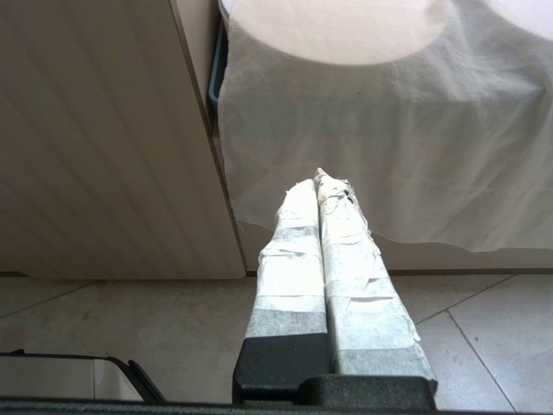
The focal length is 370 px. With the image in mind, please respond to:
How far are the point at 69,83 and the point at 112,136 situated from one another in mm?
66

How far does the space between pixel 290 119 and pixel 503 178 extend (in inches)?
10.10

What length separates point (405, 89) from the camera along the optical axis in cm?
33.7

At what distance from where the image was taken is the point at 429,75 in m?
0.338

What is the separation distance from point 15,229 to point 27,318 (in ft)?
0.884

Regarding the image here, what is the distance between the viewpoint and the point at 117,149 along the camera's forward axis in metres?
0.385

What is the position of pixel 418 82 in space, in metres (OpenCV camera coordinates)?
(0.130, -0.115, 0.336)

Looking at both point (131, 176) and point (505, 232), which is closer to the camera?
point (131, 176)

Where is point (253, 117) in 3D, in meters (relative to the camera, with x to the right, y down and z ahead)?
(-0.023, -0.088, 0.363)

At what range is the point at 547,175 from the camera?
0.413 meters

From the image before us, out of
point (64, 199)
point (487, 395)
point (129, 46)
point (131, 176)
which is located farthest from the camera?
point (487, 395)

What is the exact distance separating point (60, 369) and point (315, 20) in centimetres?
47.5

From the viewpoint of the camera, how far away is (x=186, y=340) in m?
0.672

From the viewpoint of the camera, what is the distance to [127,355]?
2.178 ft

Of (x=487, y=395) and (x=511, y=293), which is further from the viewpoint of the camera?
(x=511, y=293)

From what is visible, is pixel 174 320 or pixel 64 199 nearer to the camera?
pixel 64 199

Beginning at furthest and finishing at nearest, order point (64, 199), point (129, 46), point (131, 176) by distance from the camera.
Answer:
point (64, 199) → point (131, 176) → point (129, 46)

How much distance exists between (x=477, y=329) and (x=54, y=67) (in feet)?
2.382

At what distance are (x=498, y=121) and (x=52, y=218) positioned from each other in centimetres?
55.4

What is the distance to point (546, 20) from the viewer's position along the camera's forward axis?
1.135ft

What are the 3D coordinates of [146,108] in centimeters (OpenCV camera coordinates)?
(-11.8, -8.9, 33.5)

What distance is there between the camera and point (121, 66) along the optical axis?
0.297 m

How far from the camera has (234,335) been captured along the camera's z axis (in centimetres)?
67.4
